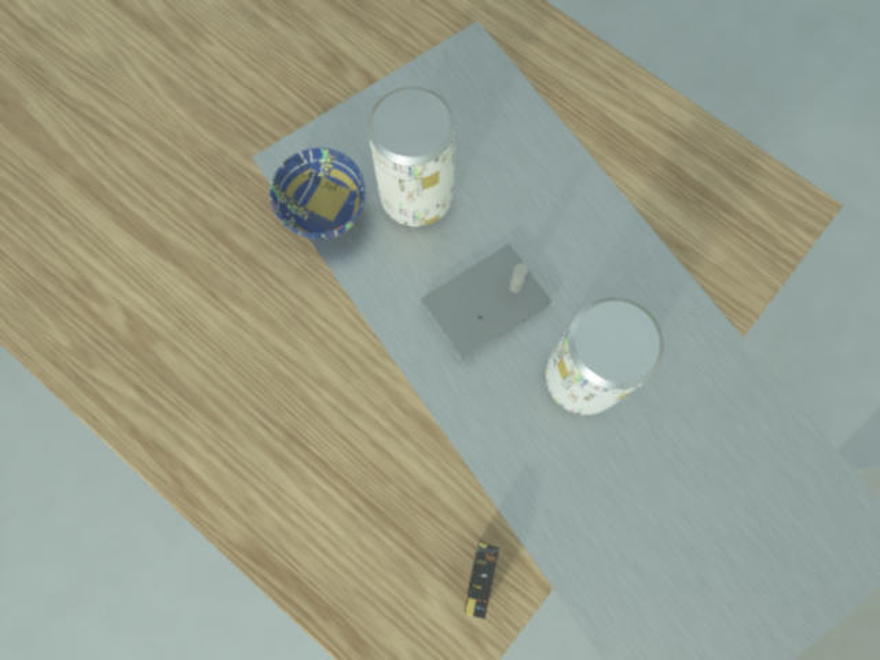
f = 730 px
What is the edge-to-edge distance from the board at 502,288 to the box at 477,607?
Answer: 5.8 in
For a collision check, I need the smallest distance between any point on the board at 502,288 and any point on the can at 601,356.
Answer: 1.4 in
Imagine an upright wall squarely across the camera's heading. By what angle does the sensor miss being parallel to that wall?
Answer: 75°
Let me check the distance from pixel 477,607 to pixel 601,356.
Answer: 8.1 in
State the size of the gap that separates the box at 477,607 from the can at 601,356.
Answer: 4.9 in
